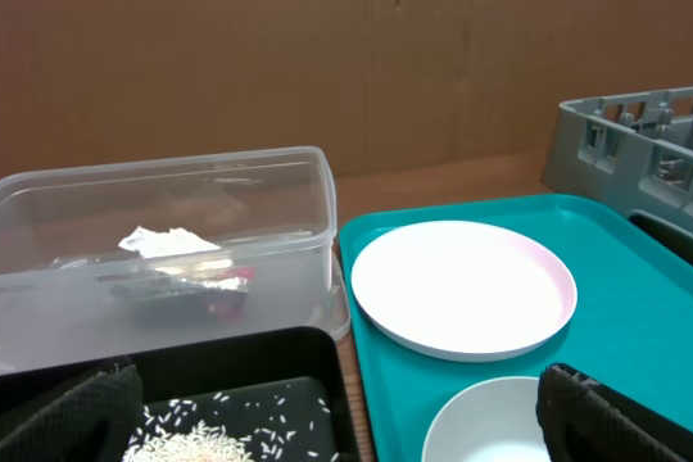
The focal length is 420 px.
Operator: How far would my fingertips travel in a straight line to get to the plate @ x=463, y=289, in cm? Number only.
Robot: 29.8
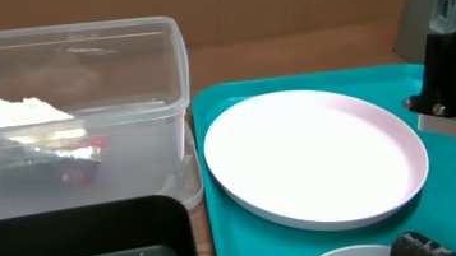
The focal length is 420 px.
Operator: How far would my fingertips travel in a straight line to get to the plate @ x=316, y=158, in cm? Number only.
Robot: 29.8
